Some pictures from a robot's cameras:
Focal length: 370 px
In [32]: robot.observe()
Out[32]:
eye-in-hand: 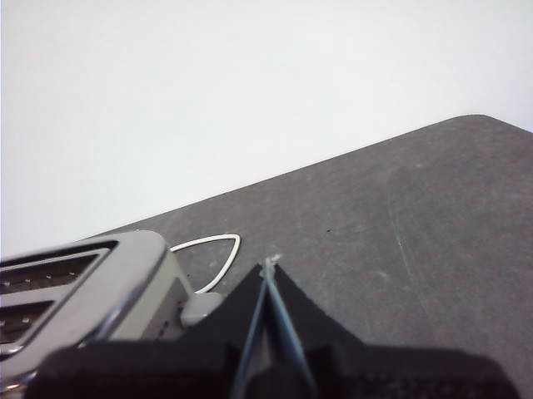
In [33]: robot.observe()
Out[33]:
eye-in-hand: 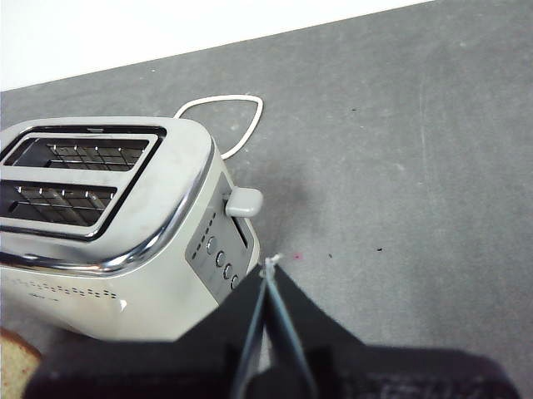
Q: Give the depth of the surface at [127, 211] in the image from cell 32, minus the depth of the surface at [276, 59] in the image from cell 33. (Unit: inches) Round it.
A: 6 inches
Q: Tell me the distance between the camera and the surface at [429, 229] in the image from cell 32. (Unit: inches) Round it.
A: 19 inches
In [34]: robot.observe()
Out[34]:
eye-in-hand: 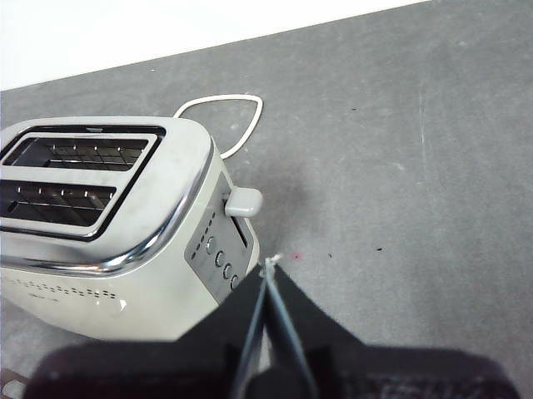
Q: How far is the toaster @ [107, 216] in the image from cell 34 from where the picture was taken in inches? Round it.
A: 10 inches
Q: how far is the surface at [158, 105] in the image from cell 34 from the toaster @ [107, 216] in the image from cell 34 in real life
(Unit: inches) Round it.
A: 18 inches
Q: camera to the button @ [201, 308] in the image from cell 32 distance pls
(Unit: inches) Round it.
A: 11 inches
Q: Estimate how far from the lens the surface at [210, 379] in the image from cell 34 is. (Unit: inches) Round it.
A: 2 inches
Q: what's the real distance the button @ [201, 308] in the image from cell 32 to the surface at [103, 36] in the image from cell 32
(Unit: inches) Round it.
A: 24 inches
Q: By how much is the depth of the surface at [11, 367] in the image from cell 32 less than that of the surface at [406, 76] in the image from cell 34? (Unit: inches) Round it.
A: 14 inches
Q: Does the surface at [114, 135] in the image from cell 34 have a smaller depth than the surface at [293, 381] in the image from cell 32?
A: no
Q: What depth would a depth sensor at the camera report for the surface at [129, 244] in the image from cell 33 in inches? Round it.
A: 10 inches
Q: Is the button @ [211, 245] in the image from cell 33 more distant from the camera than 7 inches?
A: yes
